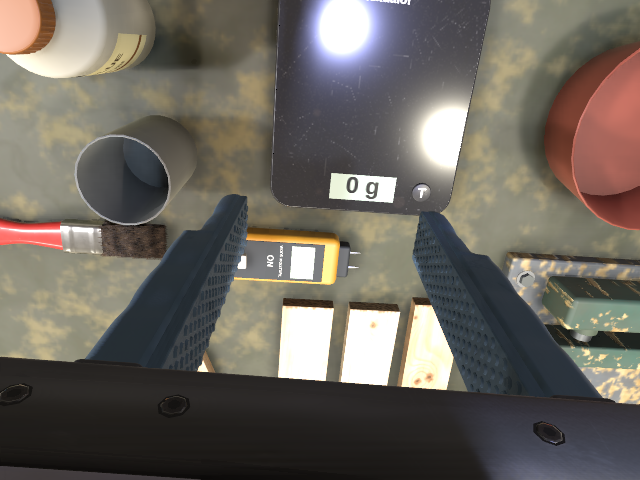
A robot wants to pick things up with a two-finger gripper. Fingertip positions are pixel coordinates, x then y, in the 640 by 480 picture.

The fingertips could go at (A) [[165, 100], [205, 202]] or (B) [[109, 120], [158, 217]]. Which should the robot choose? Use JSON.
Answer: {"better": "B", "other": "slips"}

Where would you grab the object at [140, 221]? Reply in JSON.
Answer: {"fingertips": [[94, 123], [176, 214]]}

